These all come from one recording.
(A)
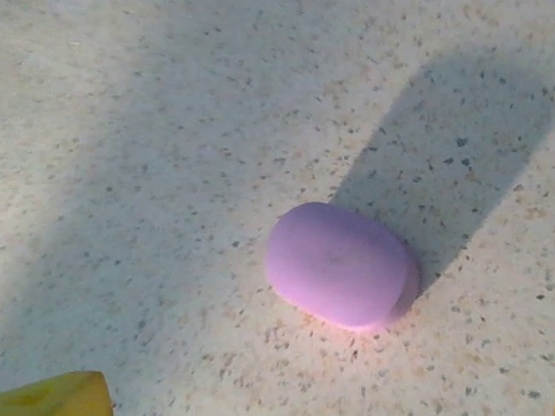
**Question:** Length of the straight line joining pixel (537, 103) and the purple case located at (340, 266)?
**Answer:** About 0.098 m.

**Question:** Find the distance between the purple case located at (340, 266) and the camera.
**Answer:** About 0.186 m.

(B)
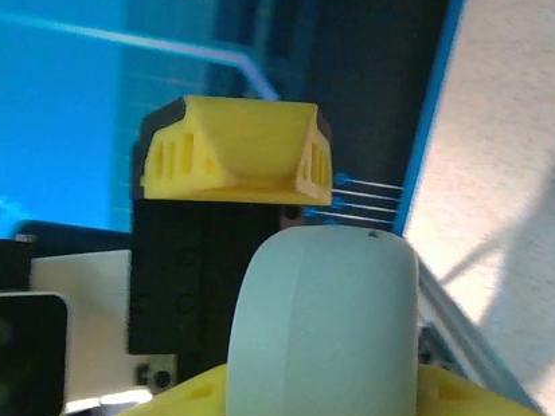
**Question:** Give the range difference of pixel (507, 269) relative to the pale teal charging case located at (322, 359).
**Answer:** About 0.379 m.

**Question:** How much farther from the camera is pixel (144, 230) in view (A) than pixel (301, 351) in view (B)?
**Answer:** 0.211 m.

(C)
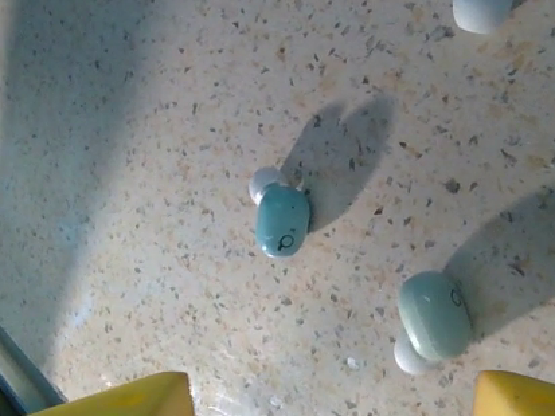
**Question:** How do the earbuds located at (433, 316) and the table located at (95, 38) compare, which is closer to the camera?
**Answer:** The earbuds.

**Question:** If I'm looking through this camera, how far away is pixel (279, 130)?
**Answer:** About 0.164 m.

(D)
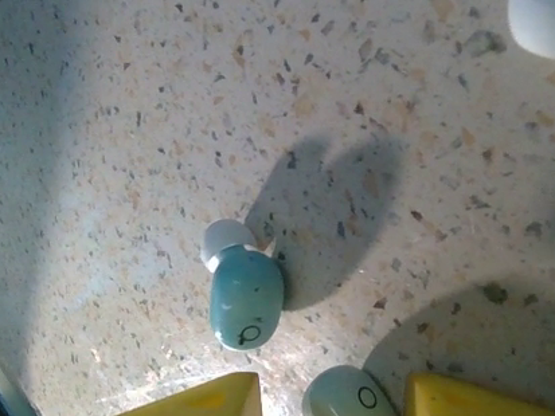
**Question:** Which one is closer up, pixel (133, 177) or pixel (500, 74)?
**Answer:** Pixel (500, 74).

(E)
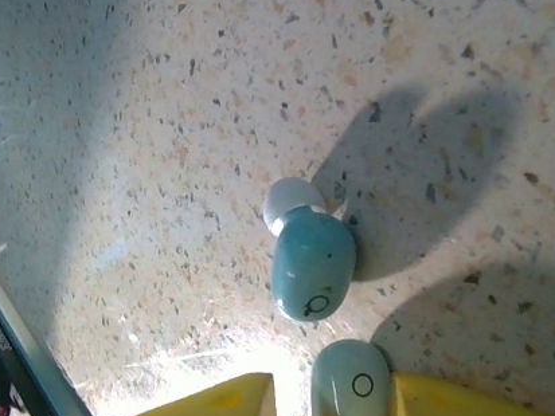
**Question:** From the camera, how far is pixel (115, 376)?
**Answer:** About 0.223 m.

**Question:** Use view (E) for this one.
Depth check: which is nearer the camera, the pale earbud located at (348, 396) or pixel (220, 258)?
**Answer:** The pale earbud located at (348, 396).

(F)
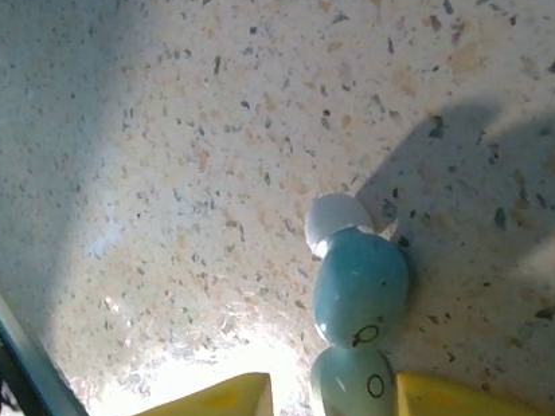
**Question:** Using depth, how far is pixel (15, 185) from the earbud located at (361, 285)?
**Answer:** About 0.225 m.

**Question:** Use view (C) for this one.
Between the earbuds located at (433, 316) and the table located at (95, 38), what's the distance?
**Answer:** About 0.194 m.

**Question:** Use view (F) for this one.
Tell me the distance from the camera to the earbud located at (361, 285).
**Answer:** About 0.085 m.

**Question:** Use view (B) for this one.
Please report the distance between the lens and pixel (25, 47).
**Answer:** About 0.679 m.

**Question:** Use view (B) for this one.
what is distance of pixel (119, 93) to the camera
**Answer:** About 0.703 m.

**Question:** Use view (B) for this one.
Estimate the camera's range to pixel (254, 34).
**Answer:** About 0.688 m.

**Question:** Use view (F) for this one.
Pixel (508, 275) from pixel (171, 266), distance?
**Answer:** About 0.106 m.

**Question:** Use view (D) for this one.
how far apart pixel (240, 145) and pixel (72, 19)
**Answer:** About 0.083 m.

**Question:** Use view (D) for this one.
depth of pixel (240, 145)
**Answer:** About 0.115 m.

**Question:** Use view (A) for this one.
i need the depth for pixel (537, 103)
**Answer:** About 0.192 m.

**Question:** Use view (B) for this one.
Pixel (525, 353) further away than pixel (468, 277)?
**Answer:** No.

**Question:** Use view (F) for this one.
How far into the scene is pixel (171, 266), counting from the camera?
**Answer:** About 0.159 m.

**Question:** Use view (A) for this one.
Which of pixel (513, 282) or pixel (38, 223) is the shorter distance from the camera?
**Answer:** Pixel (513, 282).

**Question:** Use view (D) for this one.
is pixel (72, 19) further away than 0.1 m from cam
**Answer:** Yes.

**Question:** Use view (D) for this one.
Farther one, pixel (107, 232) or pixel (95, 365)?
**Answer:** Pixel (95, 365).

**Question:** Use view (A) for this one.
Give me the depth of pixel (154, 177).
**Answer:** About 0.287 m.

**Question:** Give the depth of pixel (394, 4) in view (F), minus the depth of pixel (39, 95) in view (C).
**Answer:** -0.205 m.

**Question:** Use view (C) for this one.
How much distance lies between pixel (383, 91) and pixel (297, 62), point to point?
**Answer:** About 0.032 m.

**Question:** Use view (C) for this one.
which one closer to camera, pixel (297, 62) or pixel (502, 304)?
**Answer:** Pixel (502, 304).

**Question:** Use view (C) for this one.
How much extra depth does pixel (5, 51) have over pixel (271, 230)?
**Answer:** About 0.161 m.

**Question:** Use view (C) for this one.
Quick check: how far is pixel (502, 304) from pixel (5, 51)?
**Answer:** About 0.305 m.

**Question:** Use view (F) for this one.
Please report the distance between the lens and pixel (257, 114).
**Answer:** About 0.114 m.

